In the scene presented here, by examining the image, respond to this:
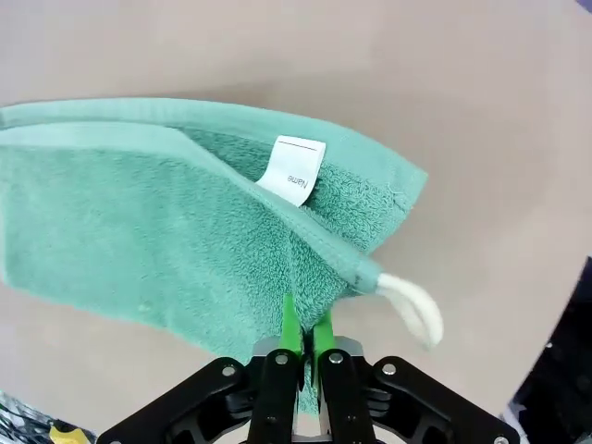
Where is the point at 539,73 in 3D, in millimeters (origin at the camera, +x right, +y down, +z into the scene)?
(199, -127, 203)

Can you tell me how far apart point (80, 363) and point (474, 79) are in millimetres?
455

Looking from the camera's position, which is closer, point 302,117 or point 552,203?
point 302,117

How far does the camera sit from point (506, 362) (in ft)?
0.996

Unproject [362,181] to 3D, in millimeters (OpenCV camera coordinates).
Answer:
(38, -27, 194)

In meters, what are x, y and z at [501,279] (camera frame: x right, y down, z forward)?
(0.187, 0.047, 0.265)

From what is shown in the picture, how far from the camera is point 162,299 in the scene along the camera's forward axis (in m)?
0.239

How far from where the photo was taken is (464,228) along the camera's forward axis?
24.7 centimetres

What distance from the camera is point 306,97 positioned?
0.211 metres

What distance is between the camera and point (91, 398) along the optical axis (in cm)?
30.9

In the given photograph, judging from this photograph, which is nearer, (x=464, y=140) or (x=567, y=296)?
(x=464, y=140)

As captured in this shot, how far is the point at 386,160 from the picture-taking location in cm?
19.3

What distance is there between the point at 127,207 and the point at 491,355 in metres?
0.366

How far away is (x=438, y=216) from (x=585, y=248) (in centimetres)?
19.8

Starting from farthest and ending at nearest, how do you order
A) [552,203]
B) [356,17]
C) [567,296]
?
[567,296]
[552,203]
[356,17]

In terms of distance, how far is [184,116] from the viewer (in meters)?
0.196

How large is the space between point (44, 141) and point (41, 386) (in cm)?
32.5

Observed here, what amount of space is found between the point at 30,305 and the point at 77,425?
8.06 inches

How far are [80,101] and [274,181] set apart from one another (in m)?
0.165

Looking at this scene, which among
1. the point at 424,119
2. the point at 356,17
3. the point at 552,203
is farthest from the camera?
the point at 552,203

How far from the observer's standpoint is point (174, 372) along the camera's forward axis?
11.39 inches

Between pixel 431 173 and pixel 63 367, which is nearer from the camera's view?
pixel 431 173

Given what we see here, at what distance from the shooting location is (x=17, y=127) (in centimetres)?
19.9
